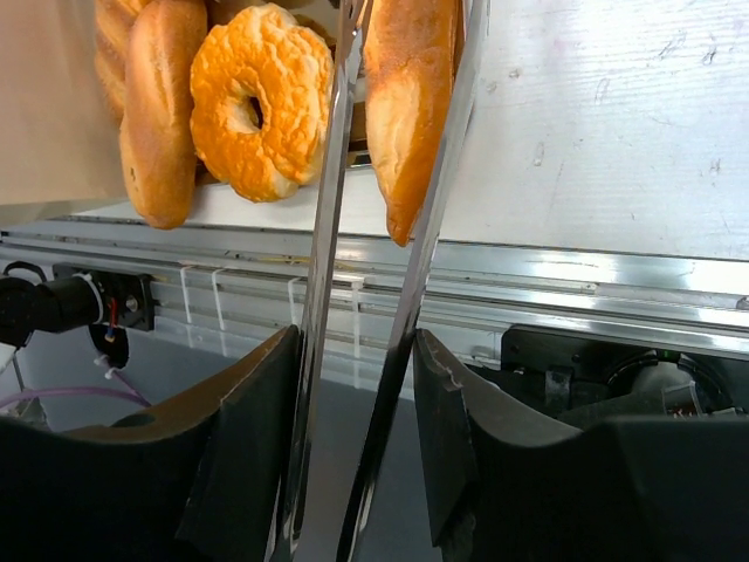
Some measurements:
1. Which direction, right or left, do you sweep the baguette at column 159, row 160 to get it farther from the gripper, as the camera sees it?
left
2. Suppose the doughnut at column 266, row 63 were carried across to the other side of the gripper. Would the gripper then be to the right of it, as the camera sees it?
no
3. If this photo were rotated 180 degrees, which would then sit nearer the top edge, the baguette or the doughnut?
the baguette
